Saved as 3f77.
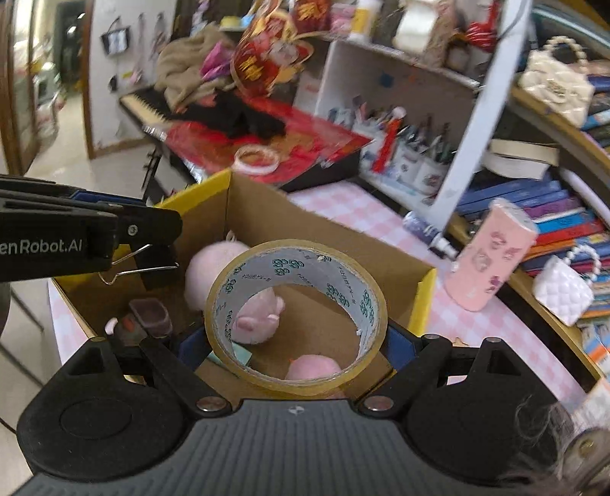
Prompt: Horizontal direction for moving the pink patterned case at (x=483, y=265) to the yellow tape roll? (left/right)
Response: left

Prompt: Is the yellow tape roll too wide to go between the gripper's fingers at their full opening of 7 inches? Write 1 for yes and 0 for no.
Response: 0

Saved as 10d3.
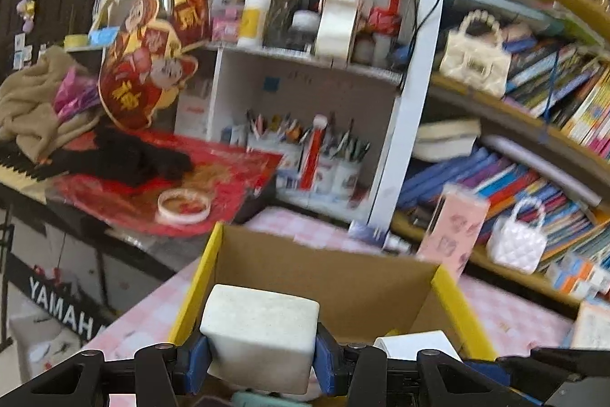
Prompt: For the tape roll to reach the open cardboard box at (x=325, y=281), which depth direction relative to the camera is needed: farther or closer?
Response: closer

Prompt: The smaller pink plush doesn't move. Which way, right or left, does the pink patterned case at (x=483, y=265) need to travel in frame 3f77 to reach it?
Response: left

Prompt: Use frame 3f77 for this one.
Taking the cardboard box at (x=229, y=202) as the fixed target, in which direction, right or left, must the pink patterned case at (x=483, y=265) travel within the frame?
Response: left

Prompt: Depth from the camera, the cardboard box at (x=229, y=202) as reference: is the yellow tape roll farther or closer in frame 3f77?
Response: closer

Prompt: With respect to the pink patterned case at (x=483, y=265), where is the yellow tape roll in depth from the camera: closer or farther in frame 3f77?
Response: closer

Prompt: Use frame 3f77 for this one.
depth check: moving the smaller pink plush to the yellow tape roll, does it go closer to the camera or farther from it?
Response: closer

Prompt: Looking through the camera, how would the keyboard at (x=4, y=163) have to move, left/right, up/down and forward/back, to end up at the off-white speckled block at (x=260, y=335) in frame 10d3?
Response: right by 25.4 inches, down by 9.7 inches, back by 20.4 inches

